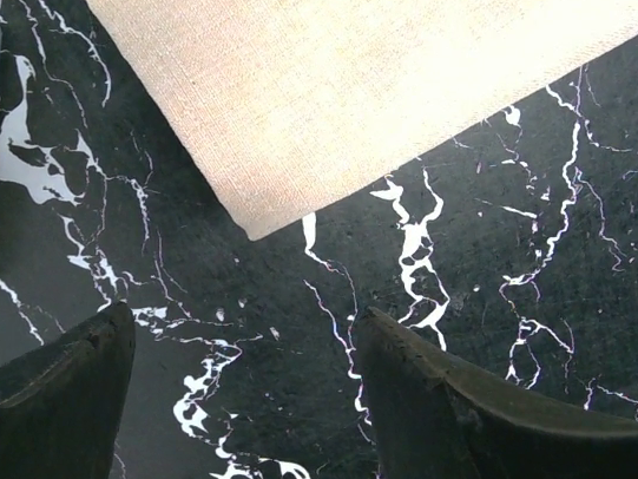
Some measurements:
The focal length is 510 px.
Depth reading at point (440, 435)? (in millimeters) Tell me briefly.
87 mm, roughly.
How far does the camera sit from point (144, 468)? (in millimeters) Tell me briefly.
270 mm, roughly.
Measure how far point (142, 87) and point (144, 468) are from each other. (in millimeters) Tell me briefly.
Somewhere around 206 mm.
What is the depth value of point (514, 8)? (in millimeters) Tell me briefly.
Estimated at 184 mm.
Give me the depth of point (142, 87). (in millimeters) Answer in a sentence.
That's 184 mm.
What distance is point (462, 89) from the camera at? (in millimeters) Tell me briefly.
191 mm, roughly.
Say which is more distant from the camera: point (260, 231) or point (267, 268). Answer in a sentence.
Point (267, 268) sits farther back.
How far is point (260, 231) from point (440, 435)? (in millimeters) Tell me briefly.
Estimated: 125 mm.
